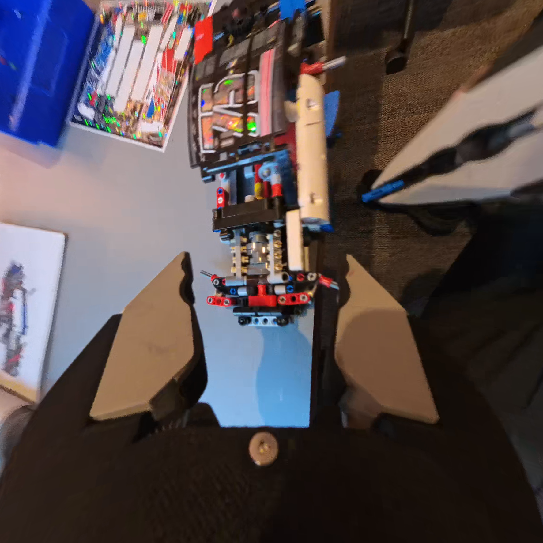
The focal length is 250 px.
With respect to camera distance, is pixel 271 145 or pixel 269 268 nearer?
pixel 271 145

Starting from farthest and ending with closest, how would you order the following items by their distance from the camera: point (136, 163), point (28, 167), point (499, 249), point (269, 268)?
point (28, 167)
point (499, 249)
point (136, 163)
point (269, 268)

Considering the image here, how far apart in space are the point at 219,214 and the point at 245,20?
0.446 ft

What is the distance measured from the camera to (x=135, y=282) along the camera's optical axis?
0.907 feet

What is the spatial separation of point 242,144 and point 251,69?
0.046 meters

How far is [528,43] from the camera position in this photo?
0.427ft

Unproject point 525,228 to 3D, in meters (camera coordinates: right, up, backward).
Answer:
(0.333, 0.057, -0.332)

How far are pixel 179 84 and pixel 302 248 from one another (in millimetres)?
245

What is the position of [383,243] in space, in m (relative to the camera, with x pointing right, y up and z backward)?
(0.362, 0.091, -0.811)

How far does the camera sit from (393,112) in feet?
2.715

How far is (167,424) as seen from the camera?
0.214 ft

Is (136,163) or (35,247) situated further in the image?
(35,247)

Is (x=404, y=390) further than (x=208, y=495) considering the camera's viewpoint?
Yes

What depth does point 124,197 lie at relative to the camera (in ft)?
0.956

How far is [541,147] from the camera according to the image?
131 mm

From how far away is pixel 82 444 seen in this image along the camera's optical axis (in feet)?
0.172

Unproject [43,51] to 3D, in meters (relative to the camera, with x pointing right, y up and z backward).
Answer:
(-0.273, 0.263, -0.294)

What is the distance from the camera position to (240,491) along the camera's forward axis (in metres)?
0.043

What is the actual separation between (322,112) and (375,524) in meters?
0.200

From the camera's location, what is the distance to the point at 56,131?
1.123ft

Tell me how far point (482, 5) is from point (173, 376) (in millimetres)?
1243

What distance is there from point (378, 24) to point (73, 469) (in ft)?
4.155

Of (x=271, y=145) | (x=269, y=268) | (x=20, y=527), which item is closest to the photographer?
(x=20, y=527)
